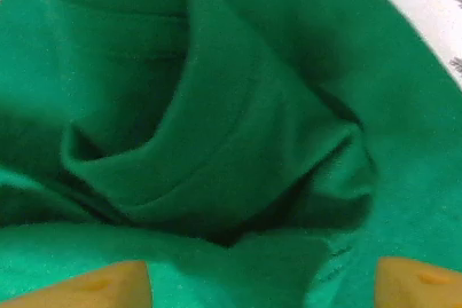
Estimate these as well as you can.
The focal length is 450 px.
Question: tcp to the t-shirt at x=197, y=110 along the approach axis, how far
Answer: 0.8 in

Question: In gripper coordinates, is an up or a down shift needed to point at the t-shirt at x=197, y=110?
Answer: up

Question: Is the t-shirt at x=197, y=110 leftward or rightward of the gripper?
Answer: left

